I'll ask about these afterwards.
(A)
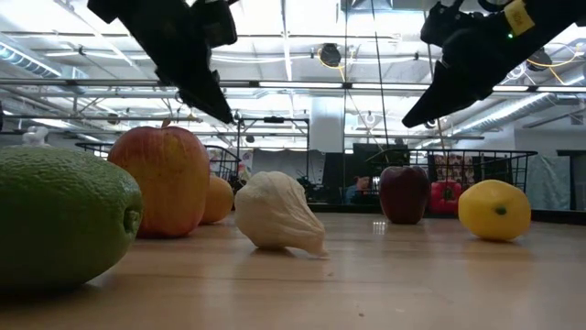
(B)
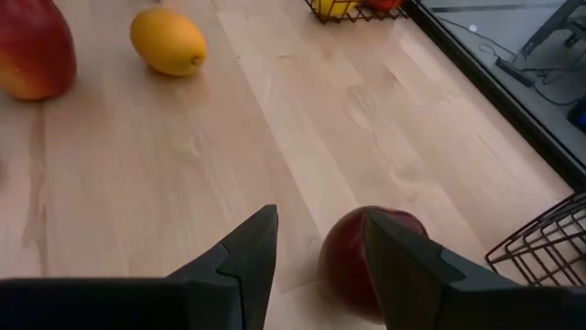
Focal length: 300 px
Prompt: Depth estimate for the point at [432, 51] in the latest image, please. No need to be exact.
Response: 43 centimeters

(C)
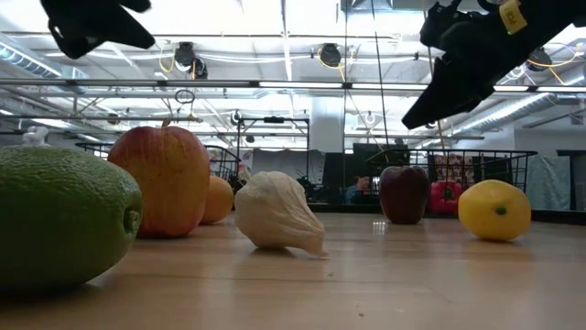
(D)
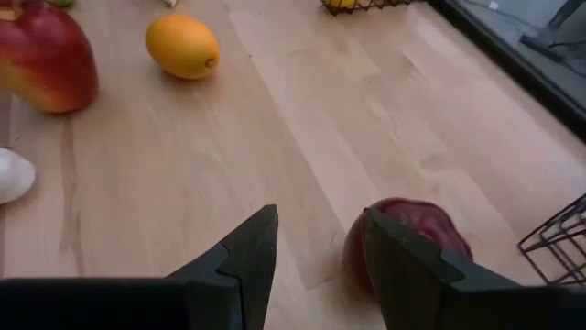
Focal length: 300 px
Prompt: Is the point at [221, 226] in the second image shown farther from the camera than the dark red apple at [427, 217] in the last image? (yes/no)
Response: Yes

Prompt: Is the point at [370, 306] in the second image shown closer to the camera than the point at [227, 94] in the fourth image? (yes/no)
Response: Yes

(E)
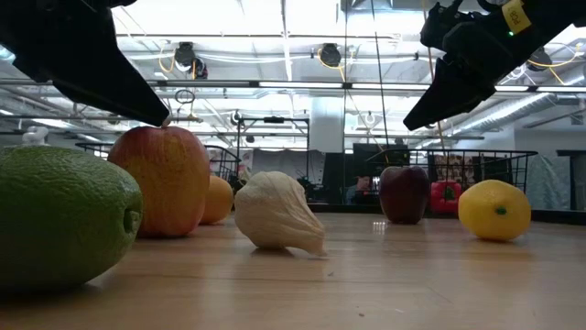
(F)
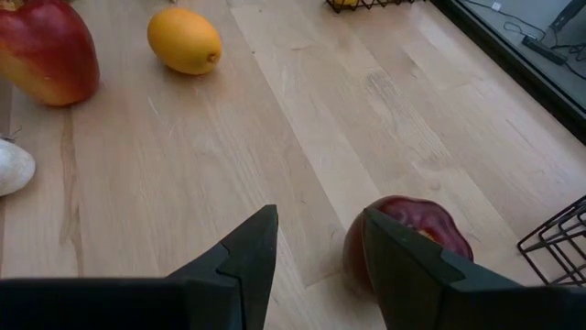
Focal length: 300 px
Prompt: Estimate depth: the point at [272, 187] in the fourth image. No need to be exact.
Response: 26 centimeters

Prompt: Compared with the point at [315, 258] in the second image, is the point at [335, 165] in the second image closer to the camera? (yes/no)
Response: No

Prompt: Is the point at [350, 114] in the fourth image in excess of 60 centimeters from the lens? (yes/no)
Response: No

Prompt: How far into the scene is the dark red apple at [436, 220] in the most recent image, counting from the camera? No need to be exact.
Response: 17 centimeters

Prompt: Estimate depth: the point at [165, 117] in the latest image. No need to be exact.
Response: 28 centimeters

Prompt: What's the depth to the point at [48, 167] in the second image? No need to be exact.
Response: 23 centimeters

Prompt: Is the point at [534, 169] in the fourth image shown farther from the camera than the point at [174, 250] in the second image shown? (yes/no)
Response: Yes

